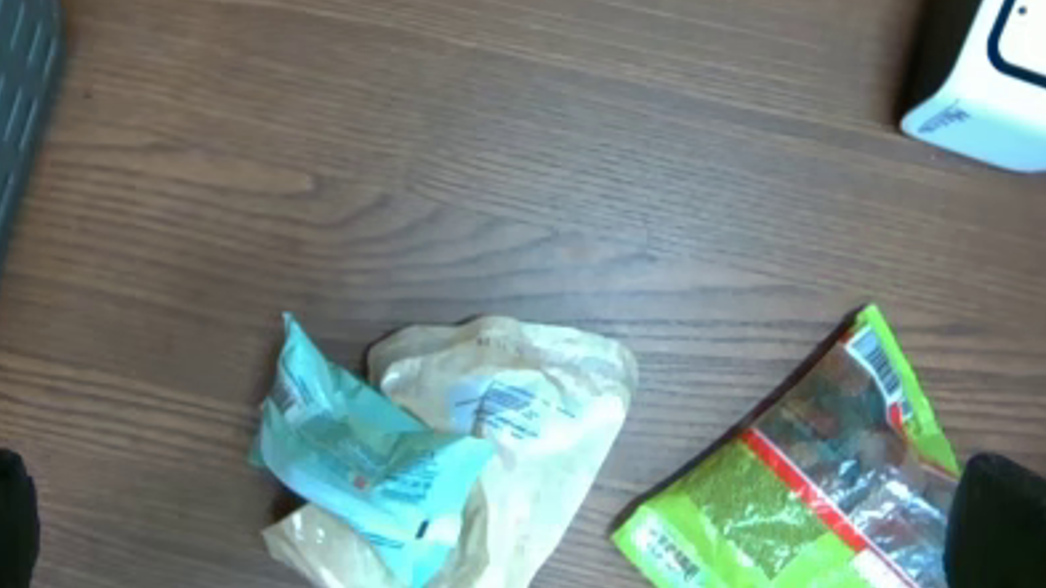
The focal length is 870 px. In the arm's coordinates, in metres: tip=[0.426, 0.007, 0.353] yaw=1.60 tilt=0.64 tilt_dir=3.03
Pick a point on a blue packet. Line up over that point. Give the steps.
Blue packet: at (389, 472)
Where the gripper would land: (406, 385)
Gap right in the picture ≈ -0.007 m
Gap up in the picture ≈ -0.036 m
Picture right, in the arm's axes = (cos(yaw), sin(yaw)) = (cos(1.60), sin(1.60)) = (-0.029, 1.000)
Picture up, in the arm's axes = (-sin(yaw), cos(yaw)) = (-1.000, -0.029)
Move = gap right × picture right + gap up × picture up = -0.007 × (-0.029, 1.000) + (-0.036) × (-1.000, -0.029) = (0.036, -0.006) m
Goal = tip + move = (0.426, 0.007) + (0.036, -0.006) = (0.462, 0.001) m
Distance to move = √(0.036² + (-0.006)²) = 0.036 m
Lined up to begin with (within 0.02 m)? 0.036 ≥ 0.02, so no
